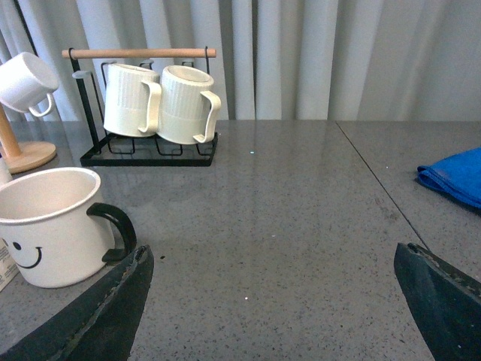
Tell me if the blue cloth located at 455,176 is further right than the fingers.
Yes.
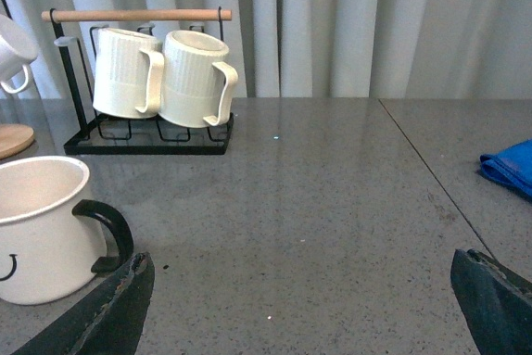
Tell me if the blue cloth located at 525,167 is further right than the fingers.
Yes.
